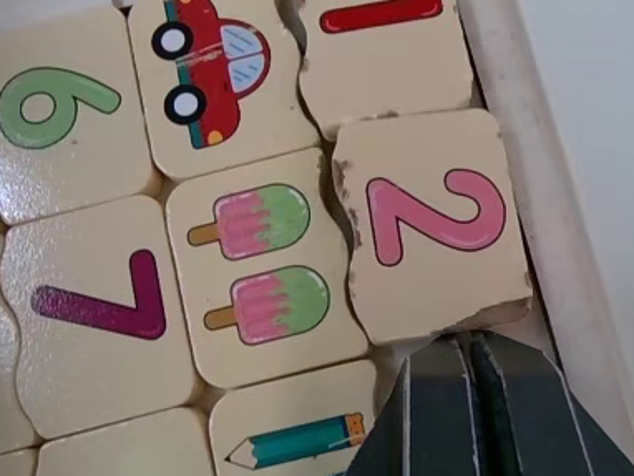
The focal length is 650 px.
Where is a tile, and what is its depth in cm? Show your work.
Position in the image: (88, 276)
Edges: (72, 213), (114, 421)
Apparent size = sqrt((114 - 72)**2 + (421 - 213)**2) = 212 px
Actual size ~ 3.5 cm
Distance from the camera = focal length * actual size / apparent size = 650 * 3.5 / 212 = 10.7 cm
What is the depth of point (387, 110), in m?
0.105
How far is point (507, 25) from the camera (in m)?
0.108
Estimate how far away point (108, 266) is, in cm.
10.4
